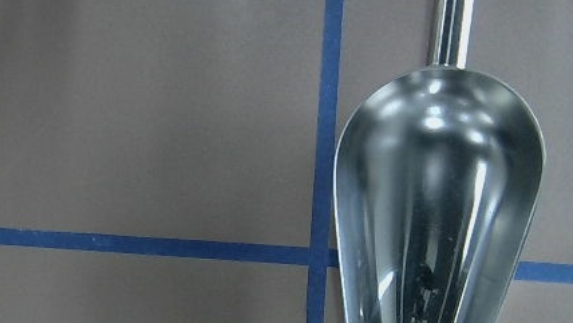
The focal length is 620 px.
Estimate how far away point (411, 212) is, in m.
0.309
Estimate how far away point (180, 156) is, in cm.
35.2
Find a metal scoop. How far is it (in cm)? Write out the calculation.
Pixel: (439, 162)
Opposite edges: (360, 105), (542, 143)
Apparent span = sqrt((542 - 360)^2 + (143 - 105)^2) = 186 px
Physical span ≈ 8.9 cm
Distance = focal length * physical span / apparent span = 620 * 8.9 / 186 = 29.7 cm
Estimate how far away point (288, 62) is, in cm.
34.9
